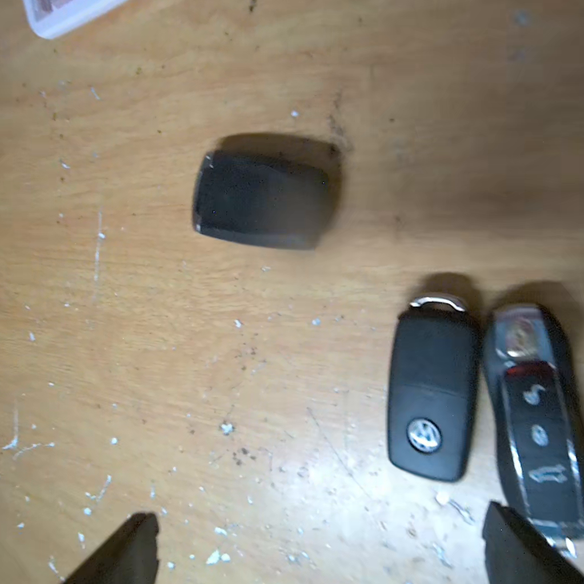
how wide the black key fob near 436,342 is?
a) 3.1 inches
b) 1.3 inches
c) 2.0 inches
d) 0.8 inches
b
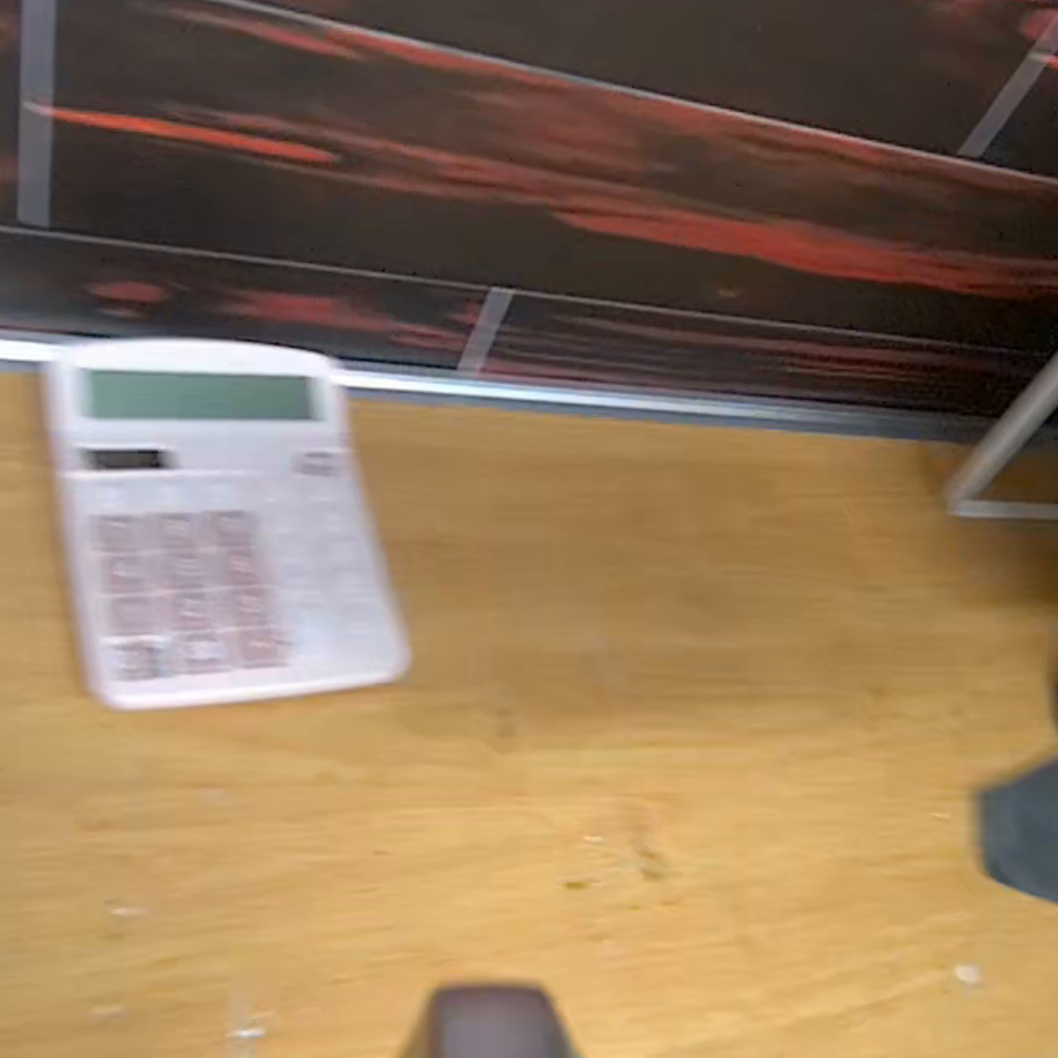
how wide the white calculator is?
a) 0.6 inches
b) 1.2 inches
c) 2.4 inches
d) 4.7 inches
d
